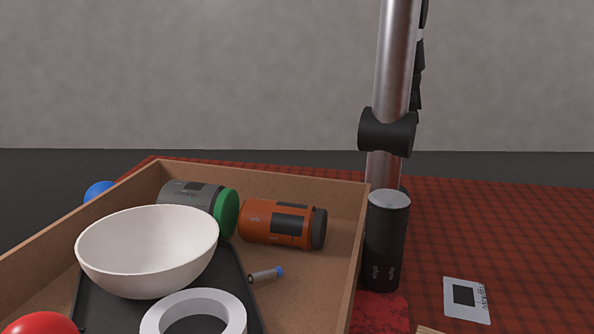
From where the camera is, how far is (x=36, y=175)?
241.3 cm

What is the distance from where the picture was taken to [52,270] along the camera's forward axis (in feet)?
1.85

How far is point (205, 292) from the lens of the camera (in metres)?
0.51

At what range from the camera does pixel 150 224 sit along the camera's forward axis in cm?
62.3

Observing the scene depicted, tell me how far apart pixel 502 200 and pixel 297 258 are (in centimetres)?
47.1

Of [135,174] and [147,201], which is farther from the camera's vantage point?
[147,201]

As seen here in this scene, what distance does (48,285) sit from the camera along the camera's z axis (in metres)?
0.56

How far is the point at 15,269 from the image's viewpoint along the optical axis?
0.51 m

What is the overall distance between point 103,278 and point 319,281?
272 mm

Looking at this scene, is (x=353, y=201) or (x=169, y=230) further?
(x=353, y=201)

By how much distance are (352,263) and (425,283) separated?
154mm

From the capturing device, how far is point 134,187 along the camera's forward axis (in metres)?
0.73

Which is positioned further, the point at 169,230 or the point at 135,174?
the point at 135,174

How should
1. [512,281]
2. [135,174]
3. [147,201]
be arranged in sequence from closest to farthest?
[512,281] < [135,174] < [147,201]

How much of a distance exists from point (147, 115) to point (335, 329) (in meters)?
2.59

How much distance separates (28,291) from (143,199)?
0.847 ft

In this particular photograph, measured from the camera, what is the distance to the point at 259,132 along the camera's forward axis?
9.533 feet

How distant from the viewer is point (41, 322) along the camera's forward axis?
0.36 metres

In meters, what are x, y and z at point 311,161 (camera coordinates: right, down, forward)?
(0.097, -0.037, 2.767)

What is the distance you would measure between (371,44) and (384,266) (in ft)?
7.90

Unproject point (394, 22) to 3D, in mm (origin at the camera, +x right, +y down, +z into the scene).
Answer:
(150, -221, 655)

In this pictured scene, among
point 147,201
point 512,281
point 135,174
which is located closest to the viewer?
point 512,281

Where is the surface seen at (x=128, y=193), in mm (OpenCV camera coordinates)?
(-282, 45, 715)
